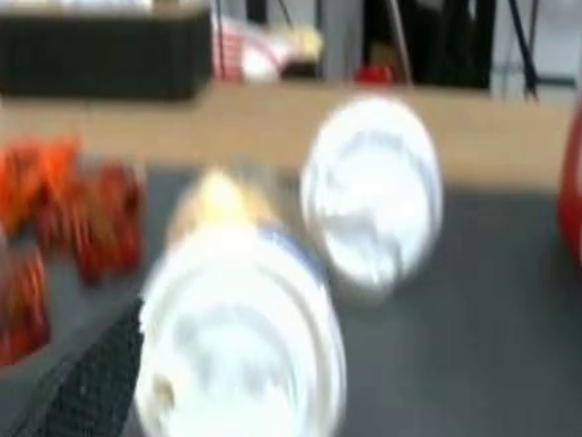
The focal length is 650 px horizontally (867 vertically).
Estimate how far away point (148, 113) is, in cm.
69.8
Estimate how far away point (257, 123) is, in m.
0.67
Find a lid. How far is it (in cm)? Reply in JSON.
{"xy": [370, 175], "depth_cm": 38.6}
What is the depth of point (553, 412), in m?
0.32
